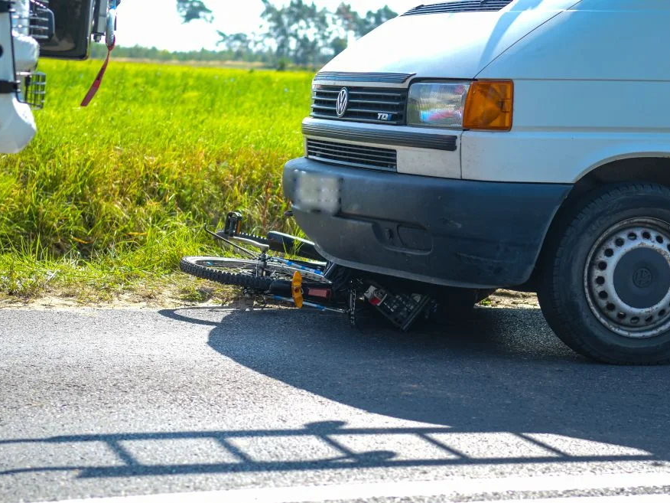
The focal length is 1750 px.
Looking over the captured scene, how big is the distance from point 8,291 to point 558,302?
3.68 m

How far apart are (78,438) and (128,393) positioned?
1001 millimetres

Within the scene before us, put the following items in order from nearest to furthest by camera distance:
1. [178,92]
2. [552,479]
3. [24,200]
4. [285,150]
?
[552,479] → [24,200] → [285,150] → [178,92]

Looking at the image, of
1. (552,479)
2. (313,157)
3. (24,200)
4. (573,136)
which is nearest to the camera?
(552,479)

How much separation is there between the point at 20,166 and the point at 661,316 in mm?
6344

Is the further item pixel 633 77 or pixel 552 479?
pixel 633 77

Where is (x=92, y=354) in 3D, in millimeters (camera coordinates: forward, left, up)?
(8116, 1121, -478)

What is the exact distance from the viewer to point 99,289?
1079 centimetres

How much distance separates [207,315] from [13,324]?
4.03 ft

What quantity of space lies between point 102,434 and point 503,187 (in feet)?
8.49

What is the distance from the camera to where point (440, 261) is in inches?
322

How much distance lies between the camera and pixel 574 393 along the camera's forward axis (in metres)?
7.52

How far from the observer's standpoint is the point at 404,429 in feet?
21.2

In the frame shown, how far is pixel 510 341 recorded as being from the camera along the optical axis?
365 inches

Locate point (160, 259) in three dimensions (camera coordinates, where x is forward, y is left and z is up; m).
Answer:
(11.86, 1.18, -0.05)

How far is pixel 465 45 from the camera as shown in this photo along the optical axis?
8168 mm

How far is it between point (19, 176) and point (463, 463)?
7.89 meters

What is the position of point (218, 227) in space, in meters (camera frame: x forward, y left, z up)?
(13.02, 0.87, 0.18)

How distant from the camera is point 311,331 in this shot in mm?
9250

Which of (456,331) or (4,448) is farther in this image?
(456,331)

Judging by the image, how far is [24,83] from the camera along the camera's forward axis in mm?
6975

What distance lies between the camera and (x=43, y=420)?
6384 millimetres

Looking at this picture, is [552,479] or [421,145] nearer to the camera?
[552,479]
